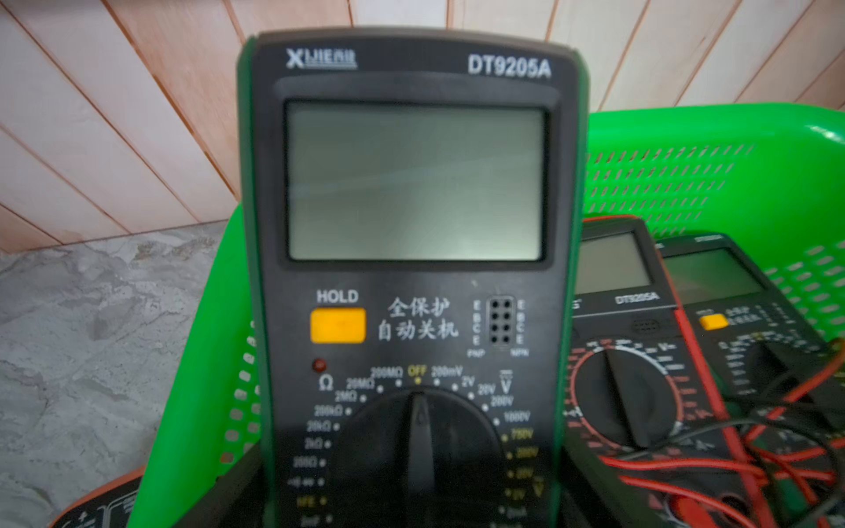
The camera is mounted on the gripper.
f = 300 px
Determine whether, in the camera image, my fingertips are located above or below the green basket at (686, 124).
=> below
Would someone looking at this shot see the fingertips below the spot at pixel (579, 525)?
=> no
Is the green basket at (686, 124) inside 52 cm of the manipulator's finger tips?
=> yes
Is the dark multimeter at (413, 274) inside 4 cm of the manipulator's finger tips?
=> no
